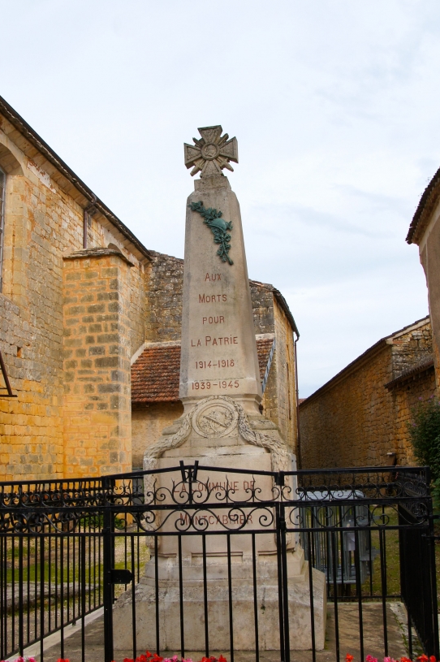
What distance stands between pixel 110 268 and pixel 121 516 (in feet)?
16.9

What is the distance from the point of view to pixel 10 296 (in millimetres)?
12394

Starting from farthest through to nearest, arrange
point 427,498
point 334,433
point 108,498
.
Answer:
1. point 334,433
2. point 108,498
3. point 427,498

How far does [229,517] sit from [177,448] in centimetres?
141

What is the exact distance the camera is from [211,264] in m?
5.19

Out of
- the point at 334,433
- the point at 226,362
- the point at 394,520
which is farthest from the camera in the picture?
the point at 334,433

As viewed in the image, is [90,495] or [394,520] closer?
[90,495]

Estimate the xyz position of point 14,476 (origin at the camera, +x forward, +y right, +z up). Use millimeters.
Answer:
(11604, -3656, -2581)

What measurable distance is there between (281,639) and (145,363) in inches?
575

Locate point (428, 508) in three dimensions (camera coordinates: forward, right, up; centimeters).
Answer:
(350, 109, -93)

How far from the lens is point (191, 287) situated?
5196mm

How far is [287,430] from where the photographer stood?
19290 mm

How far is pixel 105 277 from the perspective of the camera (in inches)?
560

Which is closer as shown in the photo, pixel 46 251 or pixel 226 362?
pixel 226 362

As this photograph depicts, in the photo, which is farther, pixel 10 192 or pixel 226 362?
pixel 10 192

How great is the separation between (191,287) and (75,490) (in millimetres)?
1760

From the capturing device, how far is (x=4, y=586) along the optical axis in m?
3.71

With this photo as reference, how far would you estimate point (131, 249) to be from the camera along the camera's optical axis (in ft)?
62.8

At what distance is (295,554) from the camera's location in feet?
15.4

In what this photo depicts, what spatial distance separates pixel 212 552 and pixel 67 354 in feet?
33.7

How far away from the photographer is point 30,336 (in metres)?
12.7

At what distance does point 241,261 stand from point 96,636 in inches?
117

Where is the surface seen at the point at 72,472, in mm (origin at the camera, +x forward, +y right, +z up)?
(13813, -3103, -2974)
